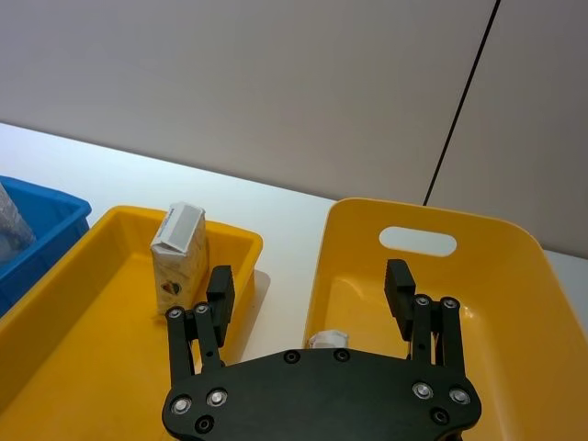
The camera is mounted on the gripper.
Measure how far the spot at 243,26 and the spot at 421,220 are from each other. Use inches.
Close to 12.4 inches.
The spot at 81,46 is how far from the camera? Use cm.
I'd say 52.0 centimeters.
